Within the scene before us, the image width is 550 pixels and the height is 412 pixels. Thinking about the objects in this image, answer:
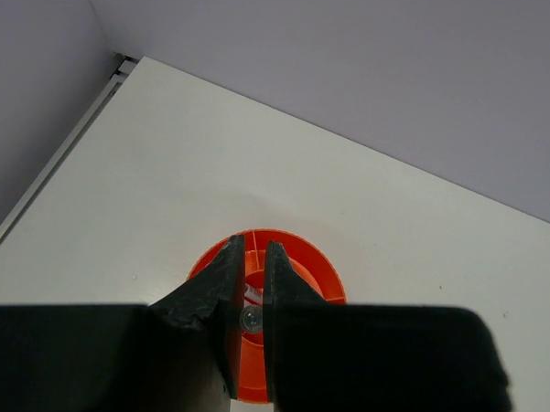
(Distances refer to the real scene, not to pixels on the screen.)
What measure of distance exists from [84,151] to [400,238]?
0.419 m

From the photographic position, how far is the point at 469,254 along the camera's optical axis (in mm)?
455

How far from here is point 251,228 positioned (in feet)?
1.445

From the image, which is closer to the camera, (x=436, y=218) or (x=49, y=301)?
(x=49, y=301)

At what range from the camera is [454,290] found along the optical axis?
1.426ft

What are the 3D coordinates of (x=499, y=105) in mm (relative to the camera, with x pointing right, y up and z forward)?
(226, 101, 362)

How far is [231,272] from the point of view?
0.104 m

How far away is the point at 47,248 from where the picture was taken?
16.09 inches

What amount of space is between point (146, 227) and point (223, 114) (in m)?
0.187

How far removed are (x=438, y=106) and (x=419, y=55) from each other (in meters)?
0.069

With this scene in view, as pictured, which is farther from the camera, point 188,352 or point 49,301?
point 49,301

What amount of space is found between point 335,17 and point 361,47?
4.1 centimetres

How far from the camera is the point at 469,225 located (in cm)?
47.0

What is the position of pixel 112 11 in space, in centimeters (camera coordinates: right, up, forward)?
(-21.2, 25.4, 46.3)

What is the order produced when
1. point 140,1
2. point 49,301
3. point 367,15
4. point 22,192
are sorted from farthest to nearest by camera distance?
1. point 22,192
2. point 140,1
3. point 49,301
4. point 367,15

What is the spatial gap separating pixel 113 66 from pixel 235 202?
0.972 ft

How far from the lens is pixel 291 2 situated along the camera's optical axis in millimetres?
354

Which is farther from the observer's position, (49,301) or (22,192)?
(22,192)

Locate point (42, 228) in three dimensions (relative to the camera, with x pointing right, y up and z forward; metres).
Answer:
(-0.274, -0.027, 0.416)

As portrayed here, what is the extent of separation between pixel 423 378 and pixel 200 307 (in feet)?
0.188

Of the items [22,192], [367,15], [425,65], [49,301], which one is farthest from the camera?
[22,192]

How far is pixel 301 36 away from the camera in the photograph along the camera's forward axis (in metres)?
0.385

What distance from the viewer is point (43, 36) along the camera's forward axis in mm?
412
